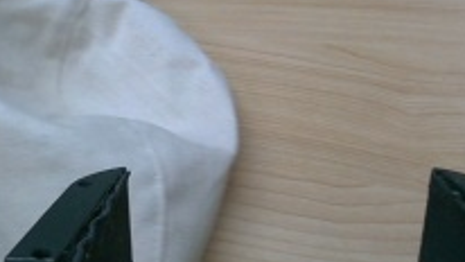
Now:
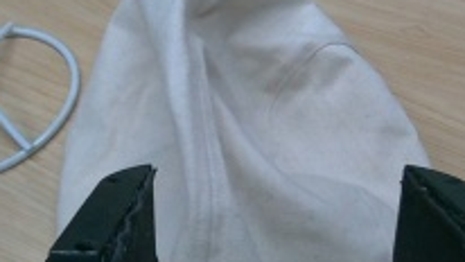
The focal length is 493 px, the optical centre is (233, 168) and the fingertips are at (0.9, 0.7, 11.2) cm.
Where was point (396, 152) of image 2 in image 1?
[190, 85]
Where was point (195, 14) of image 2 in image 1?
out of view
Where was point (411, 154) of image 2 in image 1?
[207, 84]
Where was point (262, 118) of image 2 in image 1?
[49, 84]
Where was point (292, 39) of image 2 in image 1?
out of view
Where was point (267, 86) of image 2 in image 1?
[49, 51]
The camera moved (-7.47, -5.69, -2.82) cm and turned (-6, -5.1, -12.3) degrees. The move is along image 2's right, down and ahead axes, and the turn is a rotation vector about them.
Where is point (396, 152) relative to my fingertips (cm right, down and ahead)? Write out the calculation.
In image 1: (190, 85)
Lens distortion: small
Without the rotation = (190, 85) rotated by (6, 5.1, 12.3) degrees = (258, 29)
Shift in x = 258 − 396 = -138 px
Pixels from centre = 258 − 233 = 25 px
Depth = (focal length × move right − pixels from centre × move ahead) / shift = (493 × (-7.47) − 25 × (-2.82)) / (-138) = (-3682.71 − (-70.5)) / (-138) = -3612.21 / (-138) = 26.2 cm
Right of the camera = (x − centre x) × depth / focal length = (396 − 233) × 26.2 / 493 = 8.7 cm
Down from the camera = (y − centre y) × depth / focal length = (152 − 168) × 26.2 / 493 = -0.9 cm
Offset = (right, down, depth) − fingertips = (8.7, -0.9, 26.2) − (0.9, 0.7, 11.2) = (7.8, -1.6, 15.0) cm
Between the fingers? no
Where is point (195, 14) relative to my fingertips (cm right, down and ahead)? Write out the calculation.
In image 1: out of view, so can't triangulate
Depth ≈ 22.8 cm
Right of the camera = (x − centre x) × depth / focal length = (195 − 233) × 22.8 / 493 = -1.8 cm
Down from the camera = (y − centre y) × depth / focal length = (14 − 168) × 22.8 / 493 = -7.1 cm
Offset = (right, down, depth) − fingertips = (-1.8, -7.1, 22.8) − (0.9, 0.7, 11.2) = (-2.7, -7.8, 11.6) cm
Between the fingers? no
